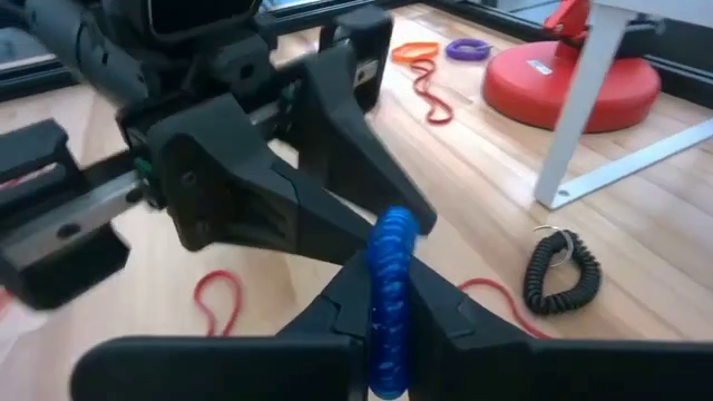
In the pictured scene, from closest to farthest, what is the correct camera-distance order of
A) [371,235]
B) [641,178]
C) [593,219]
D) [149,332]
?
[371,235] → [149,332] → [593,219] → [641,178]

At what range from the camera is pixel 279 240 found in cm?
12.9

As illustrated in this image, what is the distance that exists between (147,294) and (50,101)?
39.0 centimetres

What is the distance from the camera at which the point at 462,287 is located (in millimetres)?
204

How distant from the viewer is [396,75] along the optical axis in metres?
0.420

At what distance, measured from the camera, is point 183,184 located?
0.116m

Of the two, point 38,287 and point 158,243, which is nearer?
point 38,287

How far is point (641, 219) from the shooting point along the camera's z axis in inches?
9.01

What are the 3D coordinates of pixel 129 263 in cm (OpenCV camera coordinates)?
(-15.1, 4.1, 24.1)

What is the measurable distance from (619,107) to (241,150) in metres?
0.313

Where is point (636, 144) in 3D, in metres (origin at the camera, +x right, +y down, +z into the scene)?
(0.226, -0.047, 0.285)

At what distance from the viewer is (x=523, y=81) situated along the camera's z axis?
32.4 cm

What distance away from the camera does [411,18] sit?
1.865 ft

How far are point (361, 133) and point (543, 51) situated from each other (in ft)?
1.050

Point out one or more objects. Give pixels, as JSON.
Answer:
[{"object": "blue coiled band", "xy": [391, 292]}]

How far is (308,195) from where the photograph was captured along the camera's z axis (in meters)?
0.115

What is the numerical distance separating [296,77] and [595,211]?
0.212 metres

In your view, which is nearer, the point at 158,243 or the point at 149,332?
the point at 149,332
